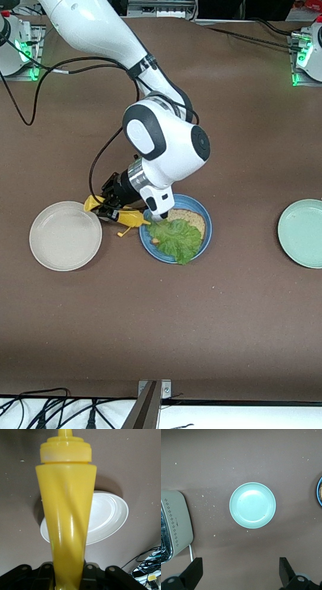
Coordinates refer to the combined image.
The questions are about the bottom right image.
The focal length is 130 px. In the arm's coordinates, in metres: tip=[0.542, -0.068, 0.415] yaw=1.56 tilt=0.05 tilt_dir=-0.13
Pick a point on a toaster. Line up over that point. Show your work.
Toaster: pixel (174, 519)
Going straight down, the gripper lands at: (247, 511)
Gap right in the picture: about -0.253 m
Gap up in the picture: about -0.003 m
Picture right, in the arm's axes = (cos(yaw), sin(yaw)) = (cos(1.56), sin(1.56)) = (0.011, 1.000)
Picture up, in the arm's axes = (-sin(yaw), cos(yaw)) = (-1.000, 0.011)
Move = gap right * picture right + gap up * picture up = -0.253 * (0.011, 1.000) + (-0.003) * (-1.000, 0.011) = (0.000, -0.253) m
New position = tip + move = (0.542, -0.068) + (0.000, -0.253) = (0.542, -0.321) m
Distance to move = sqrt(0.000^2 + (-0.253)^2) = 0.253 m
Already lined up (within 0.02 m)? 0.253 >= 0.02, so no
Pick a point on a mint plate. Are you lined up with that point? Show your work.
Mint plate: pixel (253, 505)
Going straight down, the gripper lands at: (247, 511)
Gap right in the picture: about 0.024 m
Gap up in the picture: about 0.028 m
Picture right, in the arm's axes = (cos(yaw), sin(yaw)) = (cos(1.56), sin(1.56)) = (0.011, 1.000)
Picture up, in the arm's axes = (-sin(yaw), cos(yaw)) = (-1.000, 0.011)
Move = gap right * picture right + gap up * picture up = 0.024 * (0.011, 1.000) + 0.028 * (-1.000, 0.011) = (-0.028, 0.024) m
New position = tip + move = (0.542, -0.068) + (-0.028, 0.024) = (0.514, -0.044) m
Distance to move = sqrt((-0.028)^2 + 0.024^2) = 0.037 m
Lined up (within 0.02 m)? 0.037 >= 0.02, so no
